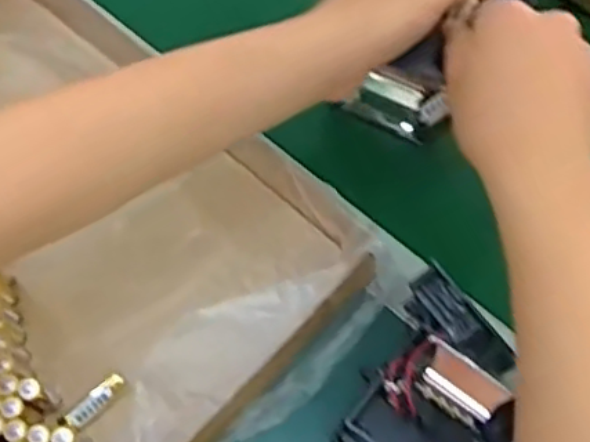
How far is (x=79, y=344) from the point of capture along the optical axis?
0.524m

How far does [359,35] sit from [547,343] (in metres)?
0.194

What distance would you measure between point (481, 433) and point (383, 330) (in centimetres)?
8.8

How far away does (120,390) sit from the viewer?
513 millimetres

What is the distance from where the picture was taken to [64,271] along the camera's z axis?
1.798 ft

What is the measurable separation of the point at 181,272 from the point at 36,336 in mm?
107

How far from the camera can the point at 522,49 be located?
1.414 feet

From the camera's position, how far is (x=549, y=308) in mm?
402

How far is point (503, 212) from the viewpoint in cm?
42.4

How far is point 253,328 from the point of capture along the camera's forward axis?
53.3cm

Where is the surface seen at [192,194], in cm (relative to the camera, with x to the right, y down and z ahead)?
(-7.4, -1.9, 56.9)

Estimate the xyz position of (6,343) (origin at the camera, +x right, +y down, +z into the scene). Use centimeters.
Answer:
(-17.8, 7.5, 47.9)

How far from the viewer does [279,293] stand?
1.779 feet

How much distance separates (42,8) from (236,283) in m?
0.269

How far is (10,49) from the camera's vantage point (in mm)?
618

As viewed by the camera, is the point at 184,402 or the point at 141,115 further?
the point at 184,402

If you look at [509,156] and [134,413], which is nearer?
[509,156]

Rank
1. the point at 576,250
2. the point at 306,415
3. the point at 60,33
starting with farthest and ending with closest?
1. the point at 60,33
2. the point at 306,415
3. the point at 576,250

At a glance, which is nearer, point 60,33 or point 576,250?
point 576,250

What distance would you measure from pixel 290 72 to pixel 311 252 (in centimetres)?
14.8

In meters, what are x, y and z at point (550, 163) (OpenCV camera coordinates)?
(0.131, -0.029, 0.416)

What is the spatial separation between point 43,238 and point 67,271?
0.404 feet

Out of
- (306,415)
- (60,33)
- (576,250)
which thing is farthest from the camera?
(60,33)
